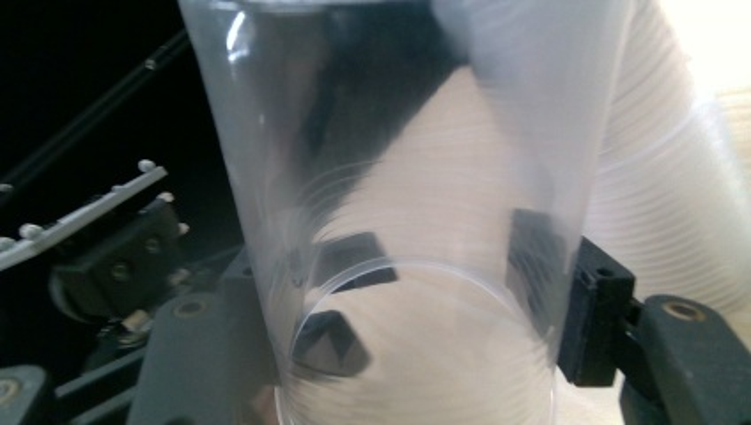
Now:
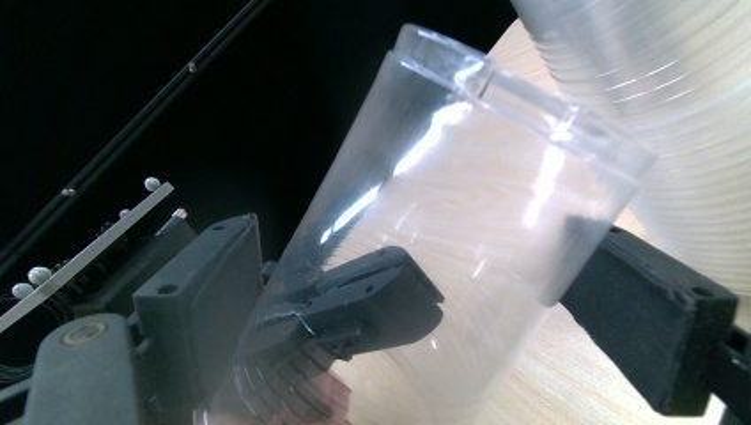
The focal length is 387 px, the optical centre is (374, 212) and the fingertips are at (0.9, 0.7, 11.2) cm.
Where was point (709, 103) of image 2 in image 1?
[623, 161]
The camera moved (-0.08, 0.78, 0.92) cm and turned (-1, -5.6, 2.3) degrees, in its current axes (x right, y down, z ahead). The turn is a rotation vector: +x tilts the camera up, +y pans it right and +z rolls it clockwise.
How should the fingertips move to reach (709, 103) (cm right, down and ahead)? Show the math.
Match in image 1: (623, 161)
Lens distortion: small
With the camera's turn undone = (623, 161) rotated by (1, 5.6, -2.3) degrees = (678, 139)
Shift in y = 139 − 103 = 36 px
Pixels from centre = 139 − 212 = -73 px
Depth = (focal length × move down − pixels from centre × move ahead) / shift = (387 × 0.78 − (-73) × 0.92) / 36 = (301.86 − (-67.16)) / 36 = 369.02 / 36 = 10.3 cm
Right of the camera = (x − centre x) × depth / focal length = (709 − 374) × 10.3 / 387 = 8.9 cm
Down from the camera = (y − centre y) × depth / focal length = (103 − 212) × 10.3 / 387 = -2.9 cm
From the fingertips = (right, down, depth) − fingertips = (8.9, -2.9, 10.3) − (0.9, 0.7, 11.2) = (8.0, -3.6, -0.9) cm
Between the fingers? no
